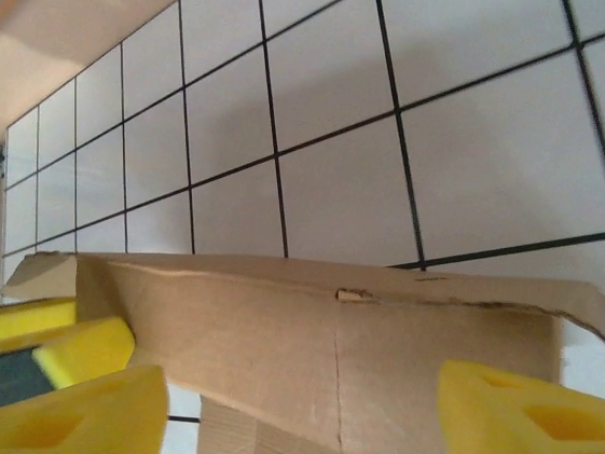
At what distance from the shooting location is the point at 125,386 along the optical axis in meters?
0.077

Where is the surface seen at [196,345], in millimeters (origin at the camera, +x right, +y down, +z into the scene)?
(-38, 42, 150)

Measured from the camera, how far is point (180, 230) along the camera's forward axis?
386 millimetres

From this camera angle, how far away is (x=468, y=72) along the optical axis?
0.255 m

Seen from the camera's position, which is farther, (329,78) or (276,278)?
(329,78)

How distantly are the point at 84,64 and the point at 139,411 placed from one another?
0.544 meters

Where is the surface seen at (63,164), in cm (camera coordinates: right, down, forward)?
(-30.2, -7.9, 52.5)

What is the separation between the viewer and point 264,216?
1.088ft

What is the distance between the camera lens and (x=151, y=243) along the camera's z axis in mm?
409

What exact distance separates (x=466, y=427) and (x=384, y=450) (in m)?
0.044

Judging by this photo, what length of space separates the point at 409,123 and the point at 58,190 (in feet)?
1.481

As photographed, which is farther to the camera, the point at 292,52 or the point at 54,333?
the point at 292,52

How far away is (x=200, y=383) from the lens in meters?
0.149

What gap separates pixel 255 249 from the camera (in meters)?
0.334

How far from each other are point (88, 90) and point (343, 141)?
1.215 feet

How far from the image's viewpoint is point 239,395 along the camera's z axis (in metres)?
0.138

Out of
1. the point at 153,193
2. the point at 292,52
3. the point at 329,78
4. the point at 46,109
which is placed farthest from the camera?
the point at 46,109

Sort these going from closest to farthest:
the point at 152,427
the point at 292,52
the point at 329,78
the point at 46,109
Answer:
1. the point at 152,427
2. the point at 329,78
3. the point at 292,52
4. the point at 46,109

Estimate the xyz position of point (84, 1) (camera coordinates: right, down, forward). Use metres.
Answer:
(-0.216, -0.223, 0.413)

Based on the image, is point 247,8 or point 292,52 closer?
point 292,52

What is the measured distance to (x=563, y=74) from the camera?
22.7 centimetres

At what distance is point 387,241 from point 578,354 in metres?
0.116

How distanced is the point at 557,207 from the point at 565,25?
98 millimetres
